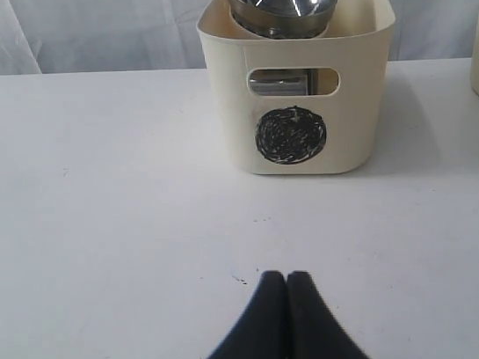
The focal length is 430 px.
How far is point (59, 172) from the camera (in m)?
0.467
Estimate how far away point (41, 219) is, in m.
0.401
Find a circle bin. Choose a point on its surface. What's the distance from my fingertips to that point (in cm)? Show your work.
Where the fingertips would meet: pixel (285, 302), depth ≈ 12.0 cm
Circle bin: pixel (303, 129), depth ≈ 40.4 cm
Ahead = object depth − fingertip depth = 40.4 − 12.0 = 28.4 cm
Right of the fingertips ≈ 2.1 cm
Down from the fingertips ≈ -8.6 cm
Distance = √(ahead² + right² + down²) = √(28.4² + 2.1² + (-8.6)²) = 29.7 cm
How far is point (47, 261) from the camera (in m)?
0.355
